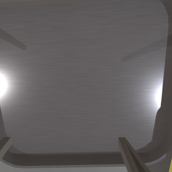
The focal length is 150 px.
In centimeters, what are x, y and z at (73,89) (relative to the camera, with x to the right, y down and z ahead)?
(-1.6, 0.5, 19.7)

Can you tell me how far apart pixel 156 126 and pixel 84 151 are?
109 millimetres

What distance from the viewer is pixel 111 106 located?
204 millimetres

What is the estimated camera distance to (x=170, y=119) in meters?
0.203

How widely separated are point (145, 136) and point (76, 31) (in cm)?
17.4

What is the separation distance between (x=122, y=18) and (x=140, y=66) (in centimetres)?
6.3

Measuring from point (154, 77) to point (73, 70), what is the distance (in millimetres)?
104

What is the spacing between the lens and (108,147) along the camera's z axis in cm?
22.1

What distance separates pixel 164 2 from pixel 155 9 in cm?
1.1

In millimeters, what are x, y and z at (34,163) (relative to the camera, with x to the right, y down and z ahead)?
(-75, 112, 212)

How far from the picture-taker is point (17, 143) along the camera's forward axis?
0.218 meters

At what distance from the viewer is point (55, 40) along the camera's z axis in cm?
18.0

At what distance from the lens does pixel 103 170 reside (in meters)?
0.236

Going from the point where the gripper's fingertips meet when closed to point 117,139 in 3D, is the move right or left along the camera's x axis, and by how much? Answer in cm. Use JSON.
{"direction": "right", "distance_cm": 5.8}

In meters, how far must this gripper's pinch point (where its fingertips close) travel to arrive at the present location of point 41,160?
0.163

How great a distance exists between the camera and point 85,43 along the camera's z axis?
0.594 feet

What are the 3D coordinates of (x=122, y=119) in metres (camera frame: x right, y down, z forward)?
(0.050, 0.047, 0.209)

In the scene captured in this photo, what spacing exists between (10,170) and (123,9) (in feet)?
0.933

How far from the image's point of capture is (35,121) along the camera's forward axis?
0.209 meters

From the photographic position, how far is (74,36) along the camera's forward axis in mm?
179

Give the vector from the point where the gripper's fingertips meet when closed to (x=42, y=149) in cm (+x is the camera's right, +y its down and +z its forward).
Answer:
(-5.3, 6.4, 13.5)
